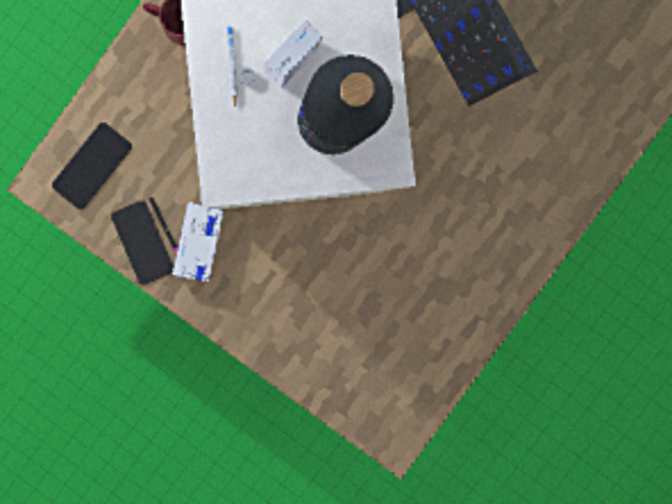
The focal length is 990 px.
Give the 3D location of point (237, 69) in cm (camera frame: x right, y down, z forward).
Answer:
(-12.3, -22.9, 122.4)

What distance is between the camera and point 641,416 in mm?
2502

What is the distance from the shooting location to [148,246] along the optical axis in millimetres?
1760

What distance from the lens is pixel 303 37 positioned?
3.747ft

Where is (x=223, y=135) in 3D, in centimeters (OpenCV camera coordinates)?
(-14.1, -14.6, 122.6)

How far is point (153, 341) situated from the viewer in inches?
94.63

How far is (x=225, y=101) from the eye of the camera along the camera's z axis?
1.224m

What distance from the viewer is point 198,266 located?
170.4 centimetres

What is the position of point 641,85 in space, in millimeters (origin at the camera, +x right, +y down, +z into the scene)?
(535, -297, 1824)

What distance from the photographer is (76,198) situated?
5.728 feet

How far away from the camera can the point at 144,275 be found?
1761 mm

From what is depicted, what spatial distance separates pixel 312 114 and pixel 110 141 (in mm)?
843

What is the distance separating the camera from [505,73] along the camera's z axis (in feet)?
4.561
